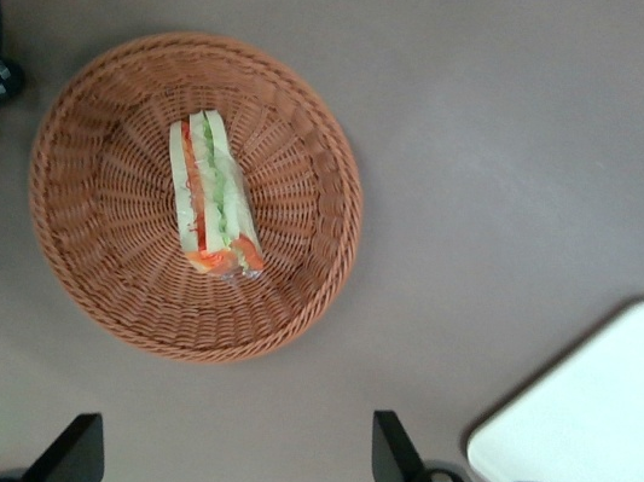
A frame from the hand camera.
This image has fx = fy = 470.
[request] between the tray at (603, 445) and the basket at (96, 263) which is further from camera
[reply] The tray.
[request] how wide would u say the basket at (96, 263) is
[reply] About 28.7 cm.
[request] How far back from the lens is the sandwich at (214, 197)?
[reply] About 39.6 cm.
